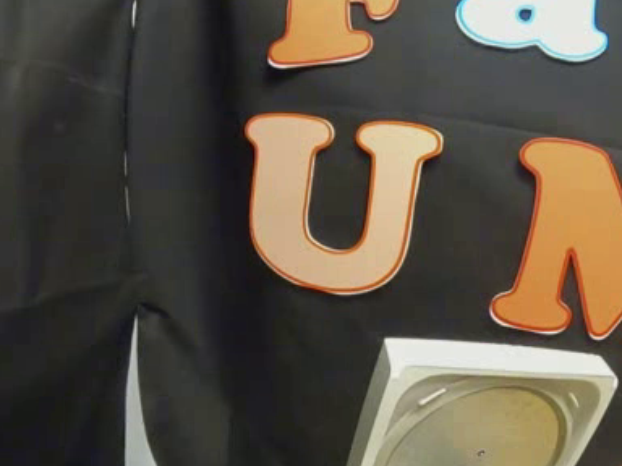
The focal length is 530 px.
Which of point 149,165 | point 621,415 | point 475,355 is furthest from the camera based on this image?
point 149,165

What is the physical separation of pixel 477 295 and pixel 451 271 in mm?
56

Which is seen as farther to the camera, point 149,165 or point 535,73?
point 149,165

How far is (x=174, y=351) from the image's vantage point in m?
0.943

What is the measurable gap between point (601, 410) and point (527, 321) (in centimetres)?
29.5

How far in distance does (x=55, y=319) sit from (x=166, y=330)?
0.843 ft

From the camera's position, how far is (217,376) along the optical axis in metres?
0.963

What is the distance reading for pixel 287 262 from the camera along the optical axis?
2.792 feet

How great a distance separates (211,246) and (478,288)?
1.583 ft

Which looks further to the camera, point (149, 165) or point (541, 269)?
point (149, 165)

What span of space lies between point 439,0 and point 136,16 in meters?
0.580

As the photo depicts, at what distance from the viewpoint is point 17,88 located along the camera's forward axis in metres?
0.660

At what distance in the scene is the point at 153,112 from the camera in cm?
92.6

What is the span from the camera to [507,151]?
28.05 inches

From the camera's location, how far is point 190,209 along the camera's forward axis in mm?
930

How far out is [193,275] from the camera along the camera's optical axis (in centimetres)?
93.6

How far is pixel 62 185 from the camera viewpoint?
761mm

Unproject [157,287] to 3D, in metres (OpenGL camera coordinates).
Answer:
(-0.288, -0.110, -0.937)

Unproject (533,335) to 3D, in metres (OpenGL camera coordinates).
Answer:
(0.323, -0.160, -0.684)

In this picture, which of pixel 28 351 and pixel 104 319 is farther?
pixel 104 319

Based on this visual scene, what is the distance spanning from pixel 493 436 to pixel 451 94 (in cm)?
56.6

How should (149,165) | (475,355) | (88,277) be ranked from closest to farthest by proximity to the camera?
(475,355) < (88,277) < (149,165)

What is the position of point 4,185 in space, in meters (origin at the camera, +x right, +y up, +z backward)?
(-0.431, 0.093, -0.641)
